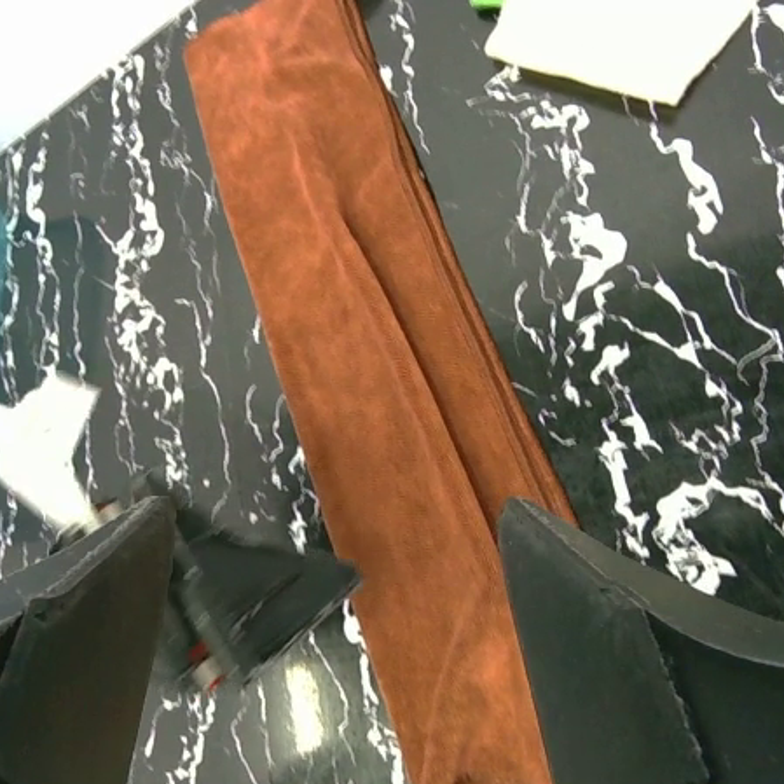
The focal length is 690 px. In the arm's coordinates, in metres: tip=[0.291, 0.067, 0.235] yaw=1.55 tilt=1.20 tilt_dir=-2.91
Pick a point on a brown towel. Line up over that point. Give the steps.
Brown towel: pixel (418, 440)
Going straight down, the gripper lands at: (588, 563)
Error right in the picture ≈ -0.084 m
Error up in the picture ≈ 0.070 m
Picture right, in the arm's axes = (cos(yaw), sin(yaw)) = (cos(1.55), sin(1.55)) = (0.021, 1.000)
Picture up, in the arm's axes = (-sin(yaw), cos(yaw)) = (-1.000, 0.021)
Move = error right · picture right + error up · picture up = -0.084 · (0.021, 1.000) + 0.070 · (-1.000, 0.021) = (-0.072, -0.083) m
New position = tip + move = (0.291, 0.067) + (-0.072, -0.083) = (0.219, -0.016) m
Length of the move = √((-0.072)² + (-0.083)²) = 0.110 m
Lined up before moving (within 0.02 m)? 0.110 ≥ 0.02, so no
